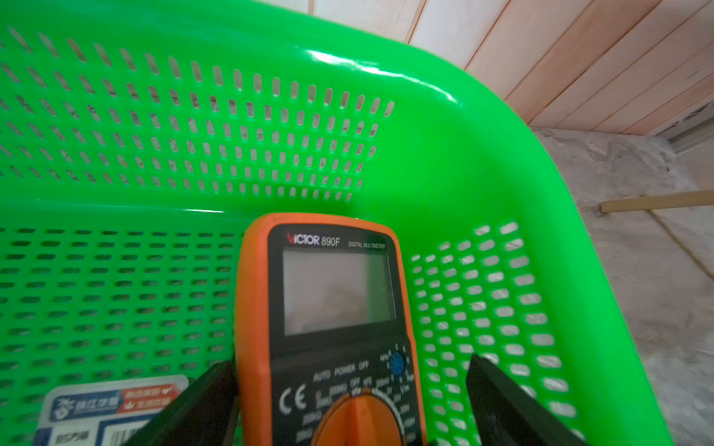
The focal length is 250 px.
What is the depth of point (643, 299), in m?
0.243
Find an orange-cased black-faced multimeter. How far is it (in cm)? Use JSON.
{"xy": [363, 381], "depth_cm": 10.3}
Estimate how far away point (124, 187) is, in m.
0.131
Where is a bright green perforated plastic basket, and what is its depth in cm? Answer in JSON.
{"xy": [189, 116], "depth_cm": 10.7}
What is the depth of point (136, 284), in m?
0.131
